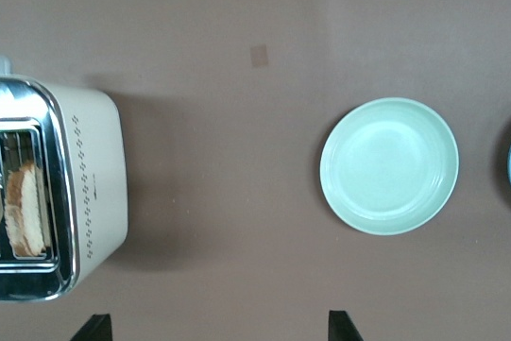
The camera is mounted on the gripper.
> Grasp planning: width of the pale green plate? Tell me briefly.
Around 20.1 cm, I'd say.
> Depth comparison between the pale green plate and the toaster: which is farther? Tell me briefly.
the pale green plate
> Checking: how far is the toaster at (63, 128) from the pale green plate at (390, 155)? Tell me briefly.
They're about 43.4 cm apart.
